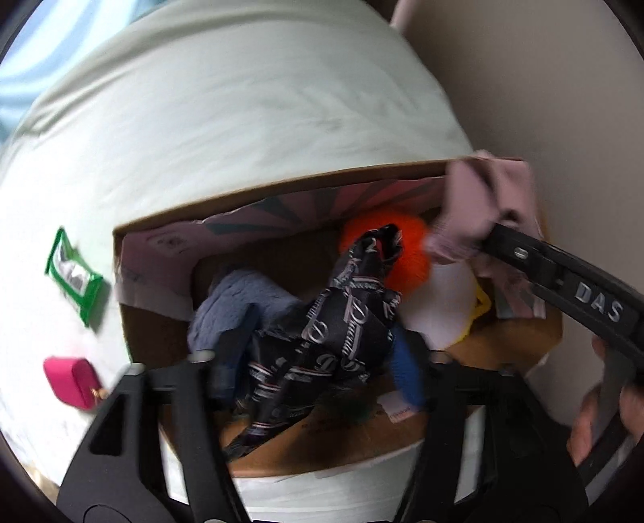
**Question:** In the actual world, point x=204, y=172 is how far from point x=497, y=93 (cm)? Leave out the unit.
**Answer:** 47.4

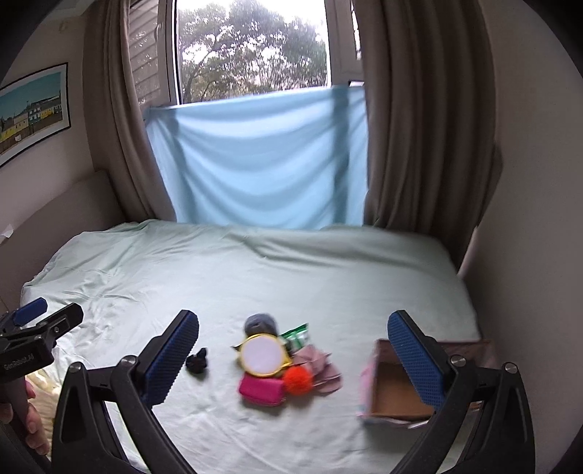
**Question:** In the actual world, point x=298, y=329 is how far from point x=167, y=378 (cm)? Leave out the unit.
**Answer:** 49.8

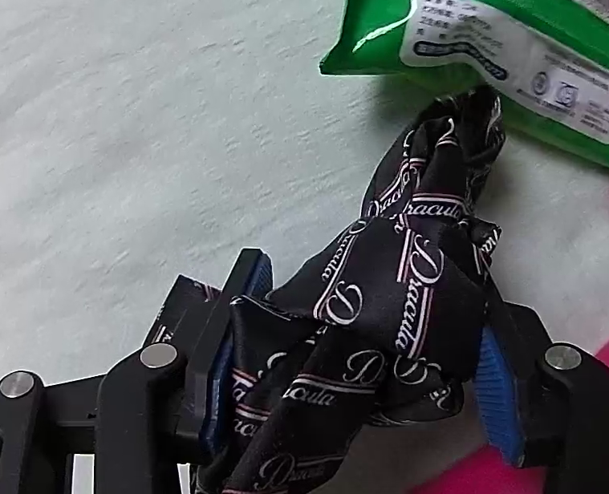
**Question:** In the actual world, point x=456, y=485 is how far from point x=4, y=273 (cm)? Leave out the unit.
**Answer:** 13.8

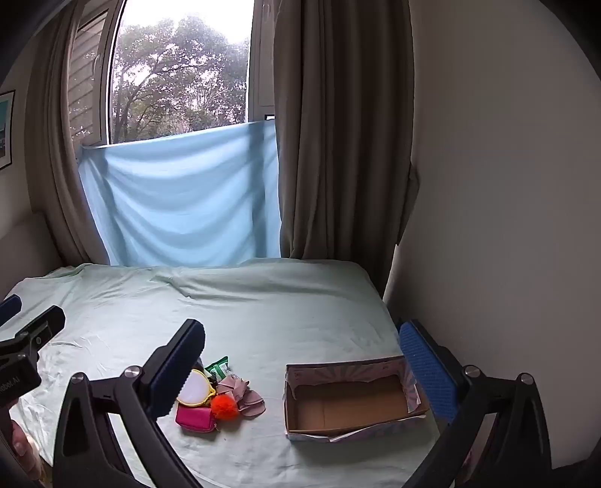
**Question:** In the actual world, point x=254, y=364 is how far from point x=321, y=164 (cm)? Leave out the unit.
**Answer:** 70.4

